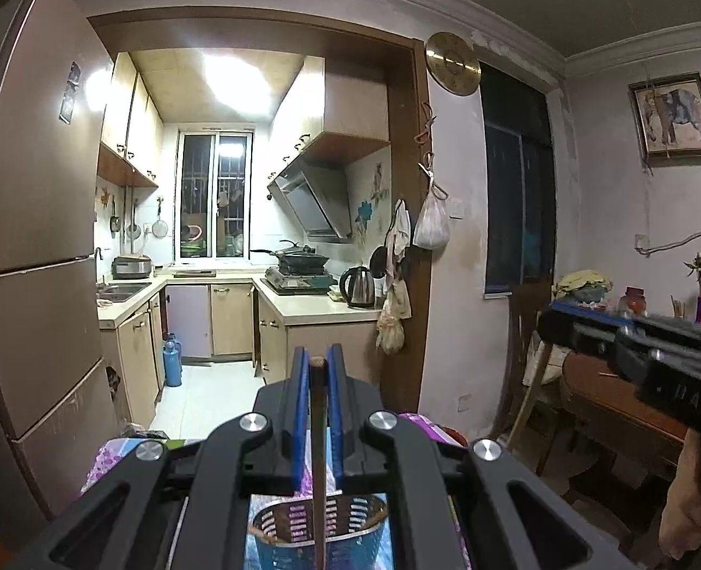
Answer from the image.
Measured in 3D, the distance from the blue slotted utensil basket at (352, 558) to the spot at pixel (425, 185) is 4.4 ft.
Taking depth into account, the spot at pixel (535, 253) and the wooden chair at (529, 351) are 2.1 ft apart.
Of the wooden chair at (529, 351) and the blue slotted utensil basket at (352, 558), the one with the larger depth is the wooden chair.
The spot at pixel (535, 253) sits 6.2 ft from the camera.
